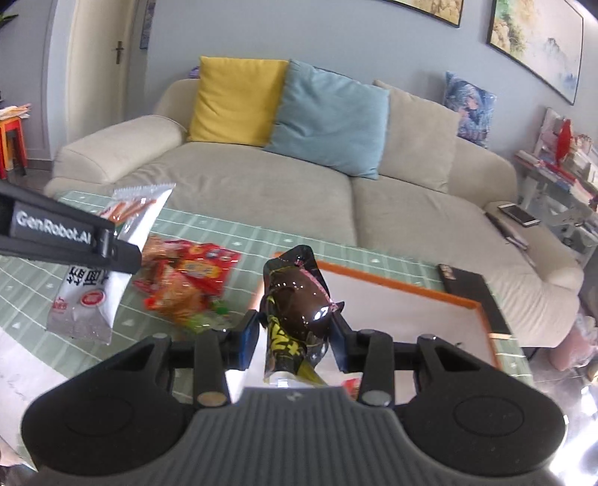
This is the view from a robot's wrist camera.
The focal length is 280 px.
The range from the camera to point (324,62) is 1136 mm.
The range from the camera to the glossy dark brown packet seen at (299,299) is 128 mm.
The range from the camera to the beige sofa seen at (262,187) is 753 mm.
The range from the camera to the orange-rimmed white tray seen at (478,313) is 316 mm.
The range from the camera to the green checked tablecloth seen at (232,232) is 565 mm.
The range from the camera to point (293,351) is 110 mm.
